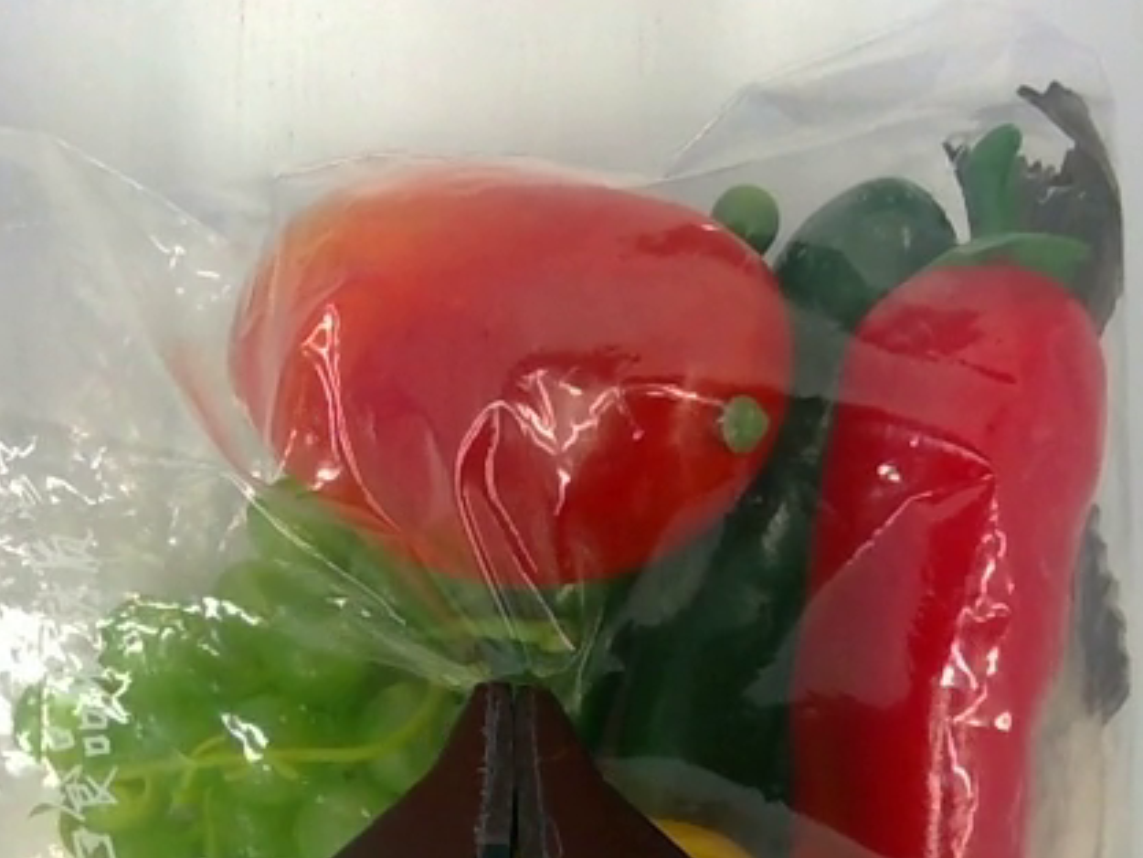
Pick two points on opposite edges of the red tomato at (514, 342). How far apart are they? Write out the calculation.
Real span ≈ 5.9 cm
Edges: (464, 577), (550, 177)
Apparent span = sqrt((550 - 464)^2 + (577 - 177)^2) = 409 px
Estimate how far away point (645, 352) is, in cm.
13.7
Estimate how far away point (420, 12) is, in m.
0.221
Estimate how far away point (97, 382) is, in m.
0.227
